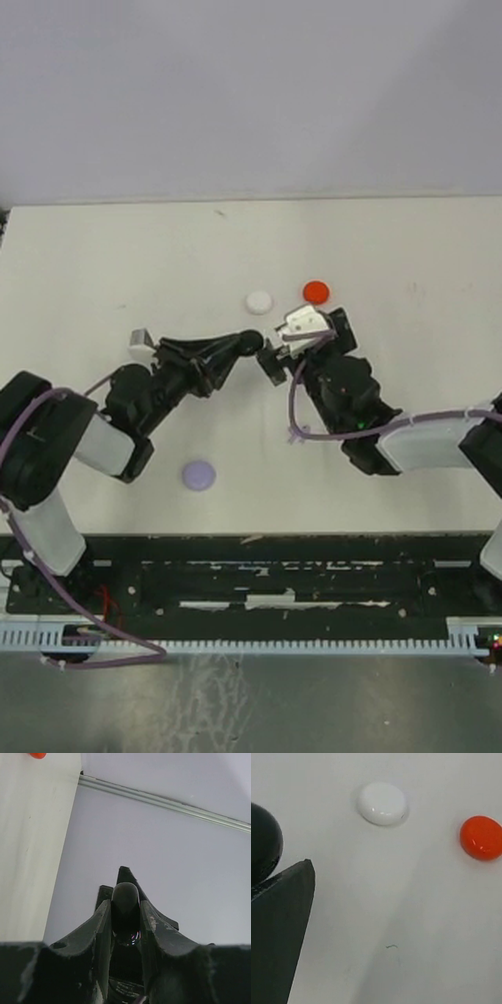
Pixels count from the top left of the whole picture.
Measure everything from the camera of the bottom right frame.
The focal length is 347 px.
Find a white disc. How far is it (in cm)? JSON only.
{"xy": [382, 804], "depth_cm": 33.5}
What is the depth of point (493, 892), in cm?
33.0
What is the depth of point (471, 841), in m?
0.341
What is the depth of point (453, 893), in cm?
31.7
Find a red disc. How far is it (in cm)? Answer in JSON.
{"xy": [482, 836], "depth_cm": 34.5}
